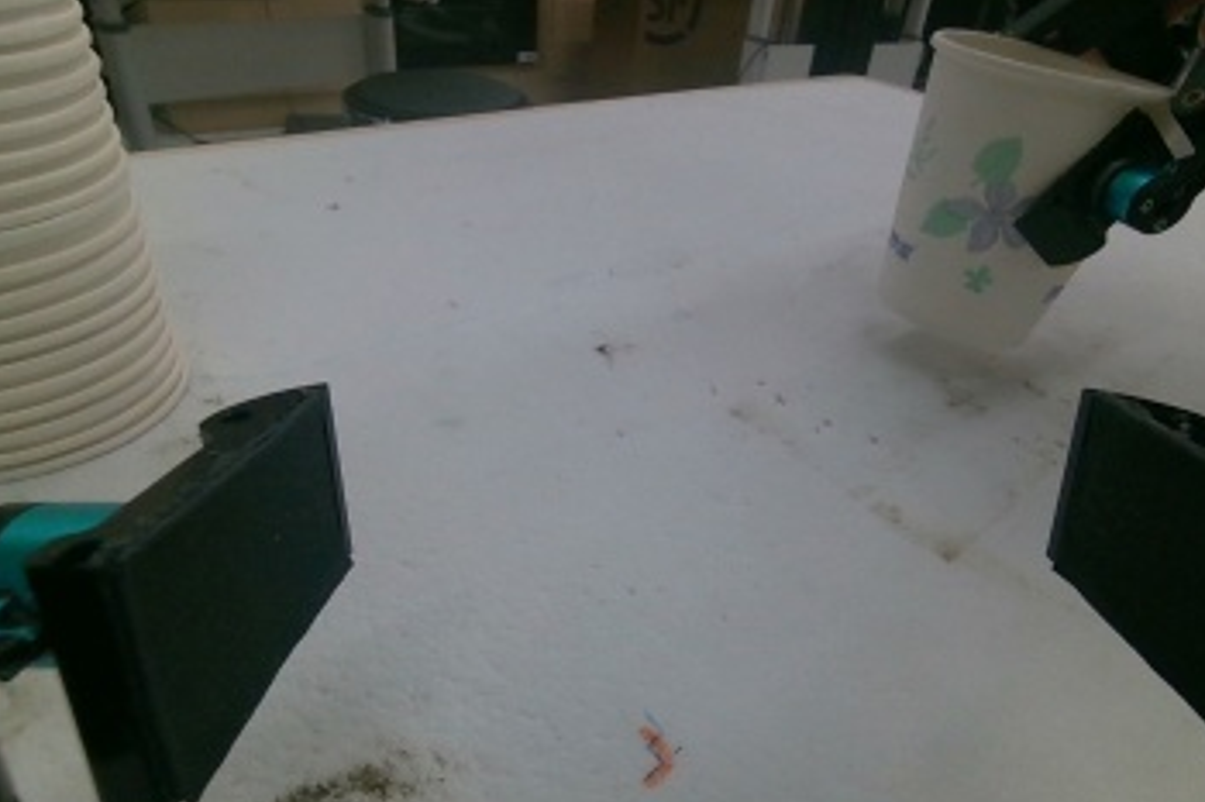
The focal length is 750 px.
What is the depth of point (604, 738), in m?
0.14
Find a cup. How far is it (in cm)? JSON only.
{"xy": [1024, 104], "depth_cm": 20.0}
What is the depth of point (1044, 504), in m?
0.20
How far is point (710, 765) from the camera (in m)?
0.13
